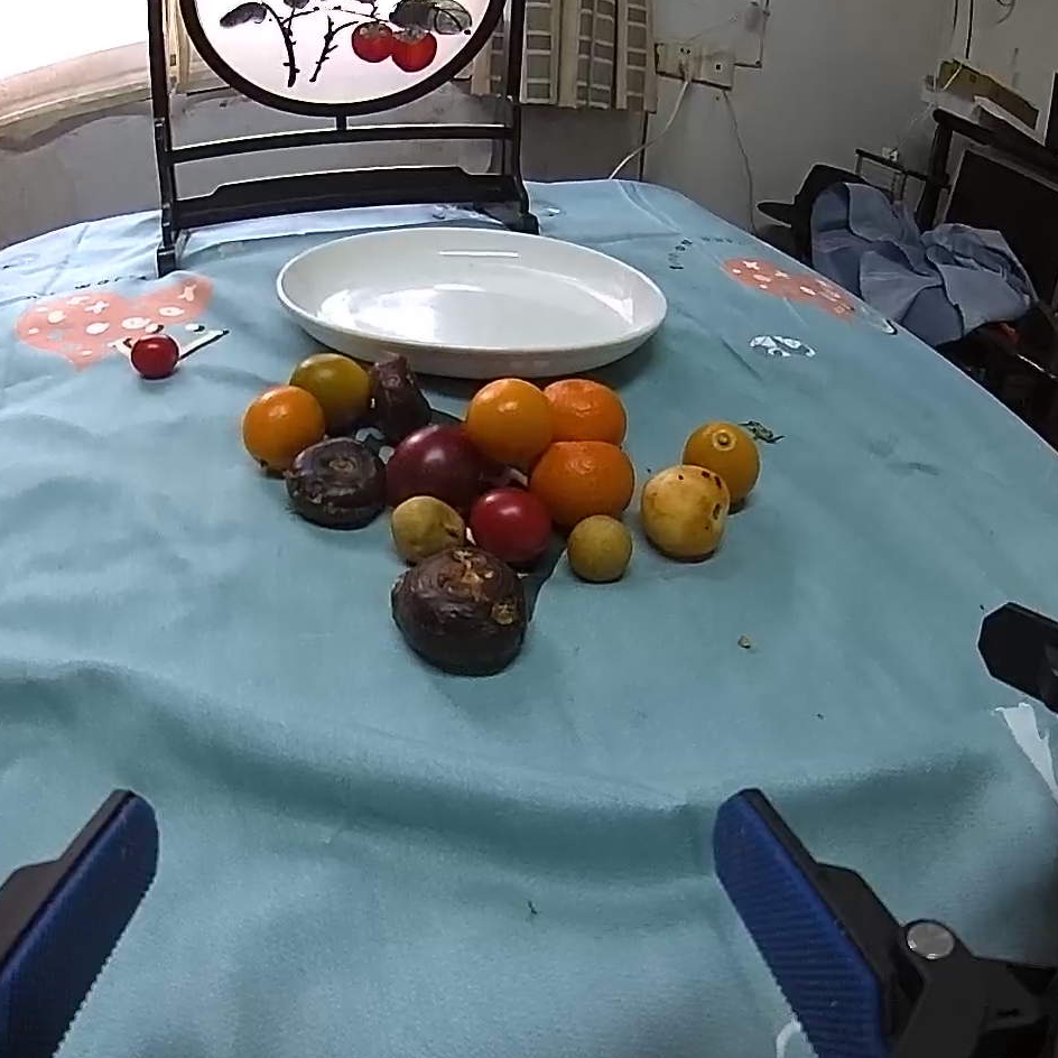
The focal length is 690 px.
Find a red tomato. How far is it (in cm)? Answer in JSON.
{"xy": [510, 521], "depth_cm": 25.7}
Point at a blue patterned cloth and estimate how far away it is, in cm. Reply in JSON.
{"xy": [435, 1042], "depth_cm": 13.8}
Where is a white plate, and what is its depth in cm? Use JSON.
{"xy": [479, 304], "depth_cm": 45.1}
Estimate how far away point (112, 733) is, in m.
0.198
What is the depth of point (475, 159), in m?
1.129
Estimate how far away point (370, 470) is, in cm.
28.6
